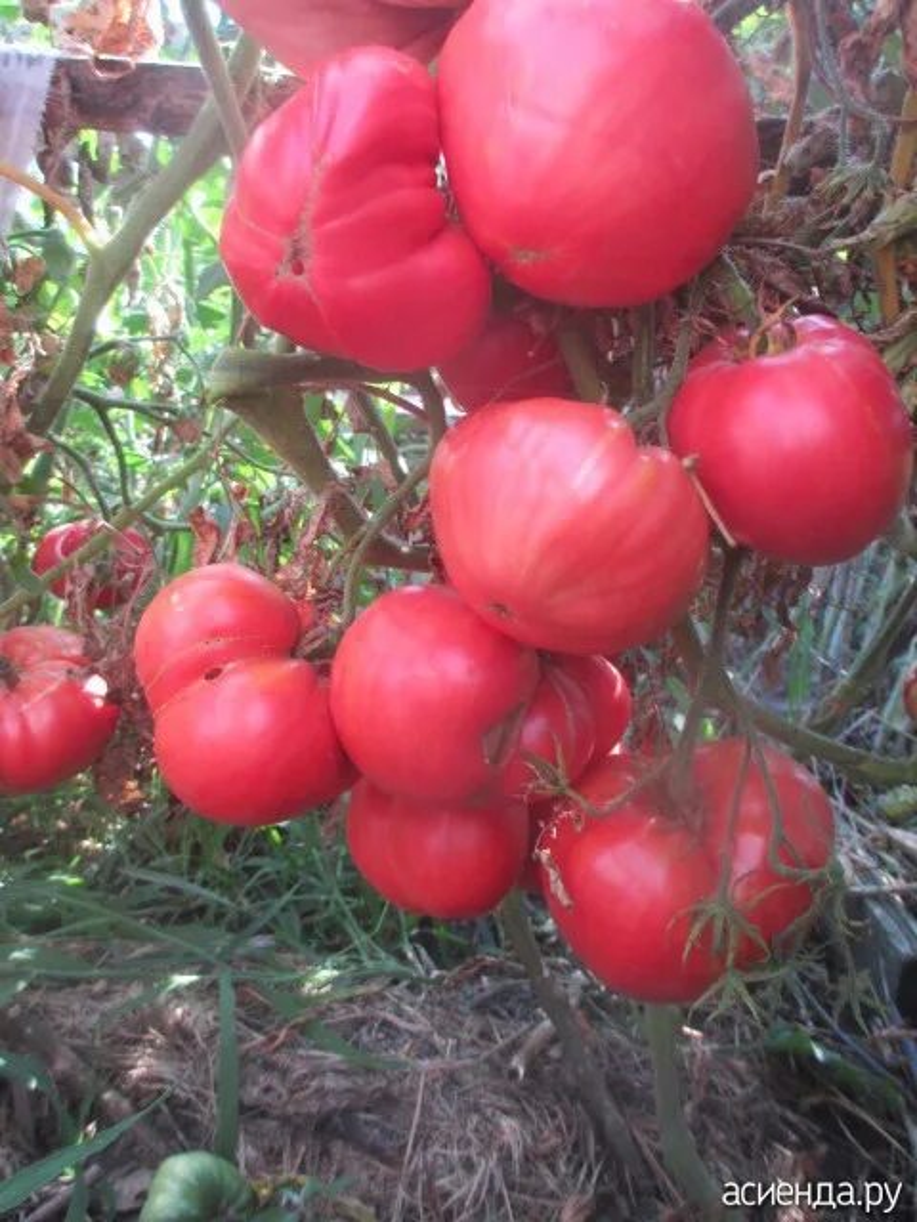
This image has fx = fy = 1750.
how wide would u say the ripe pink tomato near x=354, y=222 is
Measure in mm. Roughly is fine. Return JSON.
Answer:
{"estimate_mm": 85}
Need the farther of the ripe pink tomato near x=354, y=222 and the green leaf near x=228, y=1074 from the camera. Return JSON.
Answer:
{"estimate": "green leaf"}
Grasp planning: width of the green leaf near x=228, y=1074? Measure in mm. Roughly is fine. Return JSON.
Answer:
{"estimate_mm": 9}
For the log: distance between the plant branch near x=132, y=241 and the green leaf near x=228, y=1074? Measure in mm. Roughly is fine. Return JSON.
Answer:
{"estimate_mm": 341}
